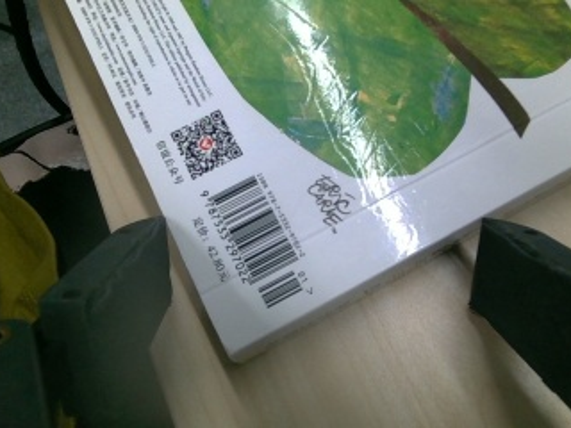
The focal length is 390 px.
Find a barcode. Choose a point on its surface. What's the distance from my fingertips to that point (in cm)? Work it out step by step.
Where the fingertips would meet: at (317, 236), depth ≈ 11.2 cm
Barcode: at (259, 239), depth ≈ 8.7 cm
Ahead = object depth - fingertip depth = 8.7 - 11.2 = -2.5 cm
Right of the fingertips ≈ -1.5 cm
Down from the fingertips ≈ -0.1 cm
Straight-line distance = √(ahead² + right² + down²) = √((-2.5)² + (-1.5)² + (-0.1)²) = 2.9 cm
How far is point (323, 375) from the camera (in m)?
0.100
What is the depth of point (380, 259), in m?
0.083
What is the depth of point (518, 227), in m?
0.078
